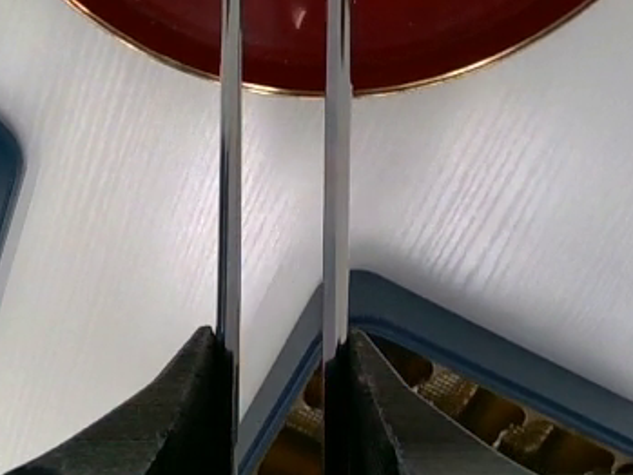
What is the distance between the camera and the spot at pixel (350, 245)?
A) 0.316 m
B) 0.188 m
Answer: A
Kindly provide the distance between the spot at pixel (390, 281) and the spot at pixel (548, 292).
A) 0.071 m
B) 0.030 m
C) 0.046 m
Answer: A
how far away is the spot at pixel (80, 323) from the spot at pixel (274, 62)
A) 0.246 m
B) 0.152 m
Answer: B
